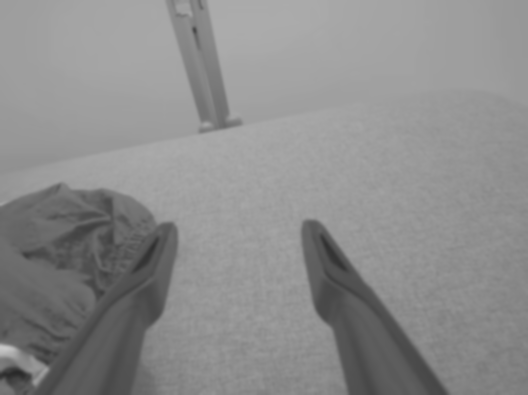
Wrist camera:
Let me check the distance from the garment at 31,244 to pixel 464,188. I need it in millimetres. approx. 351 millimeters
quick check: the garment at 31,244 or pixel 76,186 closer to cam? the garment at 31,244
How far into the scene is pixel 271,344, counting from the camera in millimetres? approx. 190 millimeters
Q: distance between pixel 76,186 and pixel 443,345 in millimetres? approx. 369 millimeters
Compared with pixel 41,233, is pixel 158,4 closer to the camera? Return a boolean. false
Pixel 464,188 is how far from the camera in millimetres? approx. 275 millimeters
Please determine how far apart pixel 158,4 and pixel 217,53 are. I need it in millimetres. approx. 137 millimeters
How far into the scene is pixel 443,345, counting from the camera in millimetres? approx. 183 millimeters
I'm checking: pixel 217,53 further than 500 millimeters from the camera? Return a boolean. true
